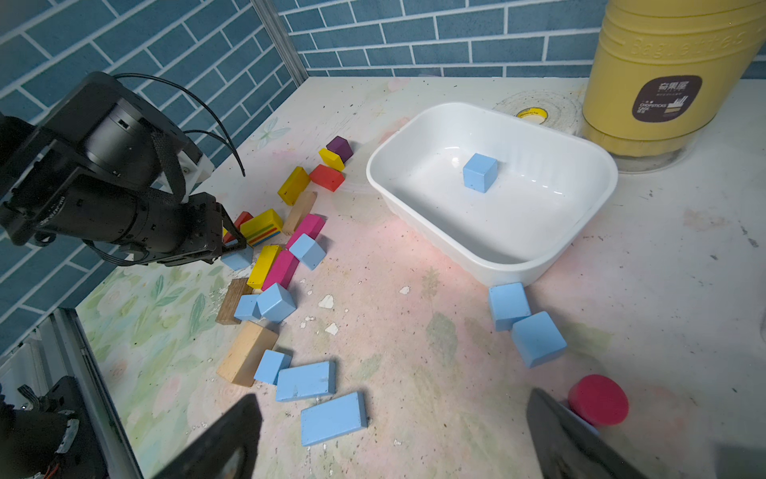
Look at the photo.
Could a small leftward step, from the camera's view, help line the gripper up with the tan block located at (246, 352)?
Yes

If a tool sits on the right side of the red disc in the camera's view and pushes it sideways, will the red disc move away from the gripper?
No

If the arm carries something sideways from the red disc to the tan block located at (246, 352), which direction does it move across the picture, left or right?
Left

If the two objects were slid sideways until they lined up along the camera's line of sight, which would be blocked from view, the tan block located at (246, 352) or the red disc?
The tan block

Would an on-camera flash light the small cube located at (271, 364) less strongly than the red disc?
Yes

